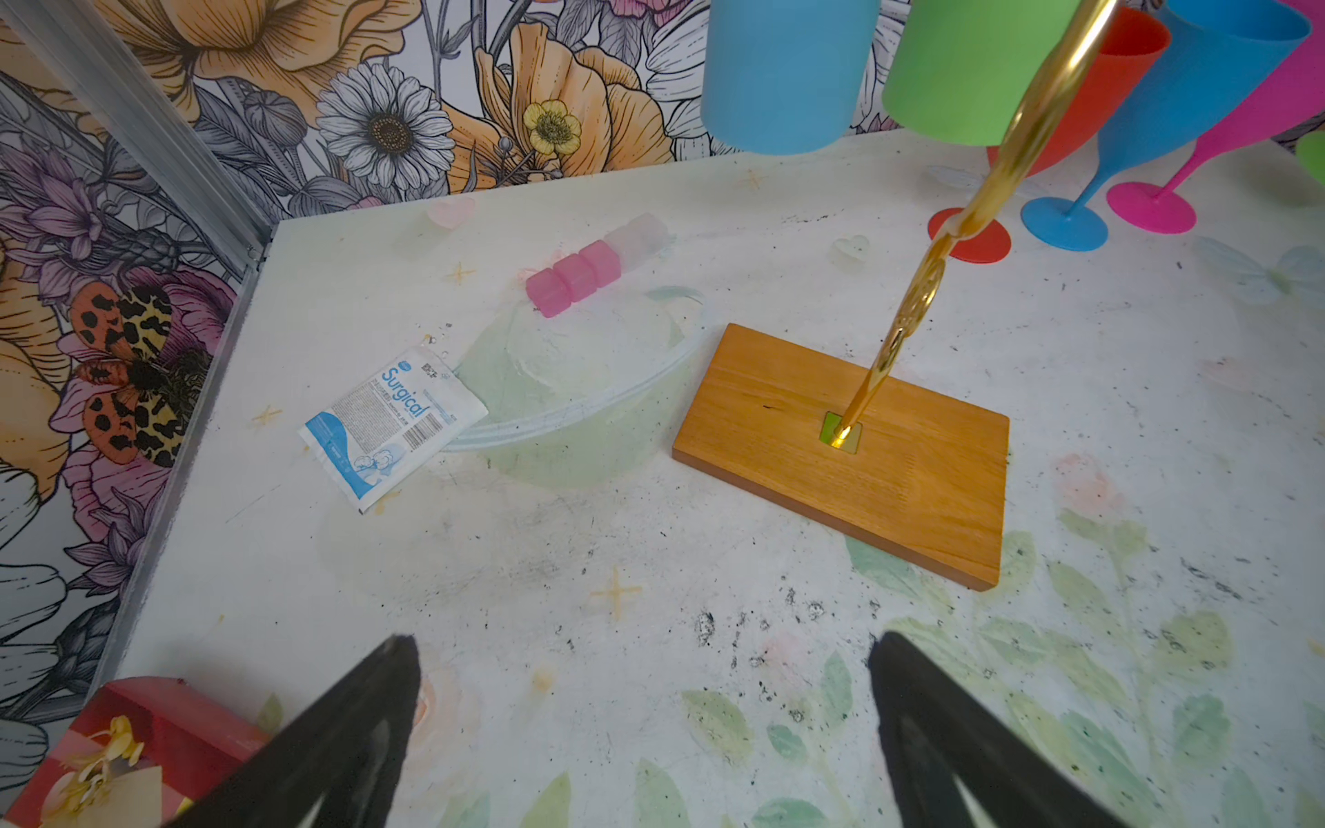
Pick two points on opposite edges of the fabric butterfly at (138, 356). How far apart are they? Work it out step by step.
True span: about 14.6 cm
Endpoints: (130, 462), (144, 286)
Apparent span = sqrt((144 - 130)^2 + (462 - 286)^2) = 177 px
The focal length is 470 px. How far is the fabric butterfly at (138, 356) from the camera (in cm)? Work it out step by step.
Depth = focal length * true span / apparent span = 470 * 14.6 / 177 = 38.8 cm
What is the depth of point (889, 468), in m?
0.317
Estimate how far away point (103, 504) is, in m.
0.352
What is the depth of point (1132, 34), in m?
0.329
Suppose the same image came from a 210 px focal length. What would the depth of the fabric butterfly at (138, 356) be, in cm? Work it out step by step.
Depth = focal length * true span / apparent span = 210 * 14.6 / 177 = 17.3 cm
